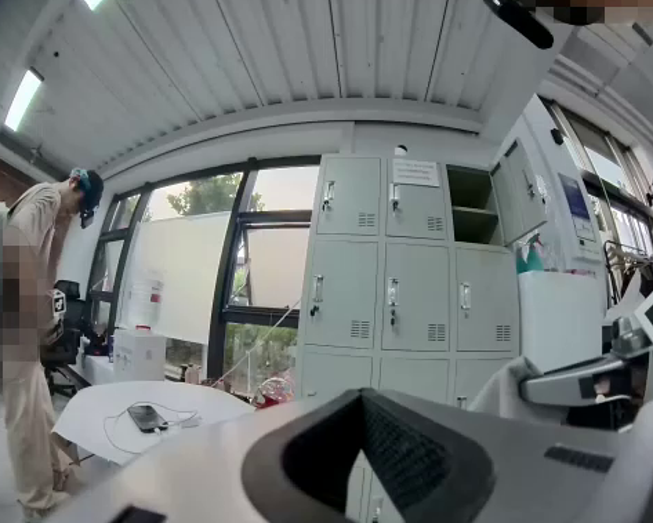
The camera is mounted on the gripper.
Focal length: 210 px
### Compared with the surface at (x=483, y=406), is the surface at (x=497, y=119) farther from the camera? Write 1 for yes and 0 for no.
1

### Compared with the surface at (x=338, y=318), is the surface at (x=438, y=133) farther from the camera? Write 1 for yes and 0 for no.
1

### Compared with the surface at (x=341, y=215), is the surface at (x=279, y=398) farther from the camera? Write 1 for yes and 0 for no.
1

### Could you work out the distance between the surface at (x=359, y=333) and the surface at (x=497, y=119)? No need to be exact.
2070 mm

